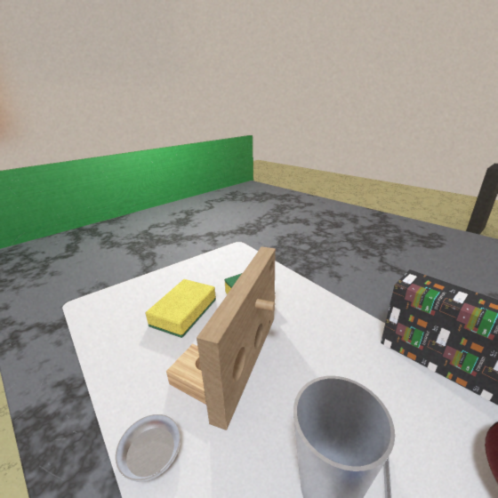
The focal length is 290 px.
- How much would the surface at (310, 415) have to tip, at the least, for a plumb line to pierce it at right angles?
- Around 84°.
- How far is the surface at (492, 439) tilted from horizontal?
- Around 57°.
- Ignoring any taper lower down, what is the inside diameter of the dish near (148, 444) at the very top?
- Around 6.5 cm.
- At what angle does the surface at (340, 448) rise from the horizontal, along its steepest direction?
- Around 84°.
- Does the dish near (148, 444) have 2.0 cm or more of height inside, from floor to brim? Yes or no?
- No.
